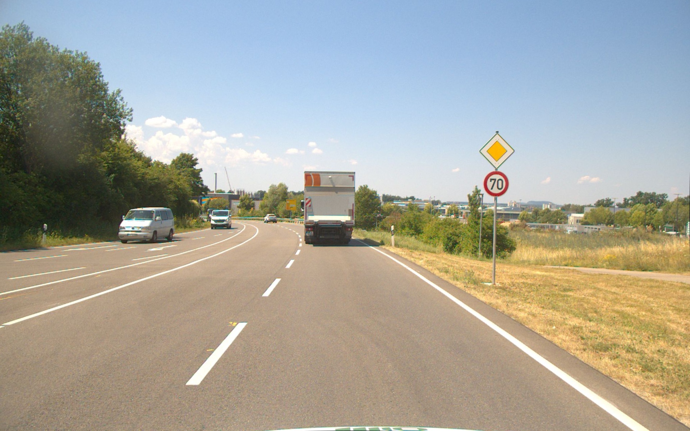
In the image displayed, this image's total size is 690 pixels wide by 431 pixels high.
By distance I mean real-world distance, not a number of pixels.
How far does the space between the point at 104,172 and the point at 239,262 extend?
106 feet

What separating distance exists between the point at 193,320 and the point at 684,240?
28114 mm

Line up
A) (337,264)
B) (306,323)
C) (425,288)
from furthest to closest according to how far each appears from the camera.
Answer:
(337,264) > (425,288) > (306,323)

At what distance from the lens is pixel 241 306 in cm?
950

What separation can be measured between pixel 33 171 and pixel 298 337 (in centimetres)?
3576

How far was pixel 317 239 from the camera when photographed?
3075 centimetres

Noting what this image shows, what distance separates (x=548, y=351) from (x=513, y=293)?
197 inches

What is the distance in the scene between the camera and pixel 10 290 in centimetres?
1160

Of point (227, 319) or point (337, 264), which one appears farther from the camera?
point (337, 264)

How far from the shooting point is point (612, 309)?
378 inches

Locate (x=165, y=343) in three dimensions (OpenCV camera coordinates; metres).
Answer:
(-2.17, 1.47, 6.80)

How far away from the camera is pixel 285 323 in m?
7.97

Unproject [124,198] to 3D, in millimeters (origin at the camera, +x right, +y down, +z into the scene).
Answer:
(-18295, -1081, 47011)

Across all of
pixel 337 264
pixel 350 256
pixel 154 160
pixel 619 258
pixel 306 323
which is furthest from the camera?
pixel 154 160

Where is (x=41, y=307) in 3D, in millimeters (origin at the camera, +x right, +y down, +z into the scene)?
(-5067, 1492, 9497)

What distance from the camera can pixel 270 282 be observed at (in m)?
13.0

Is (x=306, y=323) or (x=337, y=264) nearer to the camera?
(x=306, y=323)

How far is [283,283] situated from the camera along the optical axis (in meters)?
12.6

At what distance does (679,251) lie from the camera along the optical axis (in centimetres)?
2601

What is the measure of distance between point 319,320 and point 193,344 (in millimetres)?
2041

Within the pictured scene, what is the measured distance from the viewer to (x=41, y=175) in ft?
119

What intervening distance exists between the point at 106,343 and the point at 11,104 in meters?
30.0

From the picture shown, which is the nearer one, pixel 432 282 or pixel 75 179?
pixel 432 282
